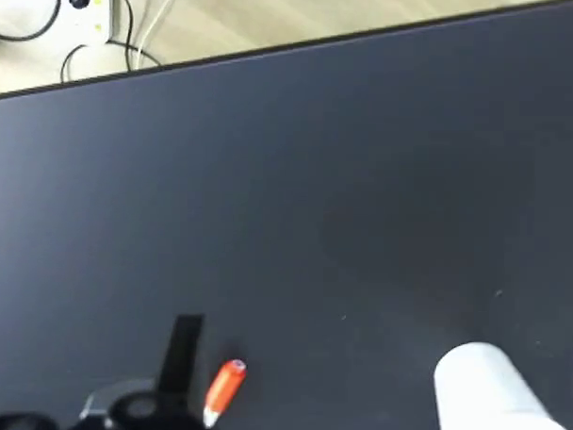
is the camera less than 1000 mm away from the marker at (225, 387)
Yes or no?
Answer:
yes
So how far away from us is the point at (190, 399) in this picture? Use mm. Roughly is fine. Number only.
Answer:
130
Say which is more distant from the camera: the point at (27, 66) or the point at (218, 167).
Answer:
point at (27, 66)
Tell me: the point at (386, 18) or the point at (308, 265), which is nearer the camera?
Answer:
point at (308, 265)
